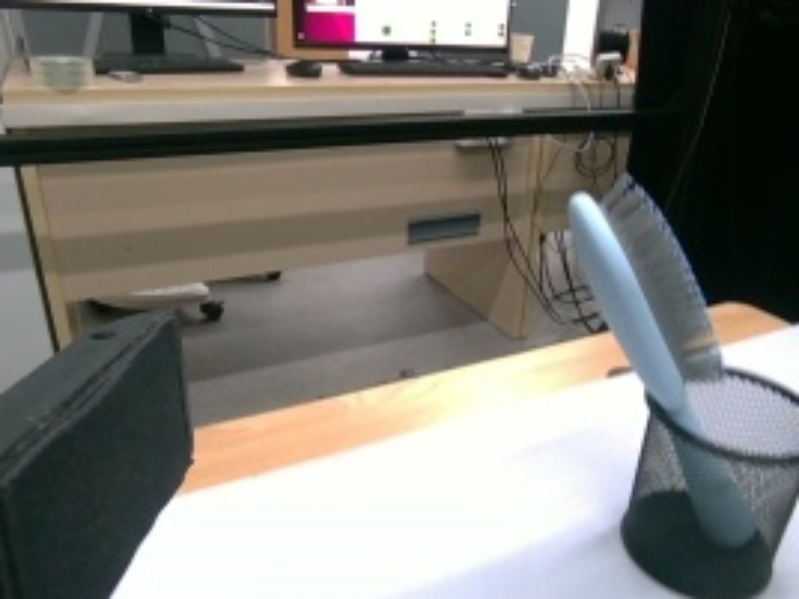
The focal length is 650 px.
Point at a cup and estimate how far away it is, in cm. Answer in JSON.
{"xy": [719, 472], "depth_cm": 31.0}
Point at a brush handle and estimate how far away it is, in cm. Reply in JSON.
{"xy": [725, 517], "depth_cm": 32.2}
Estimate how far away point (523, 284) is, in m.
1.848
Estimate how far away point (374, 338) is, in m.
1.886
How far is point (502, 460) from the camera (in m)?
0.443
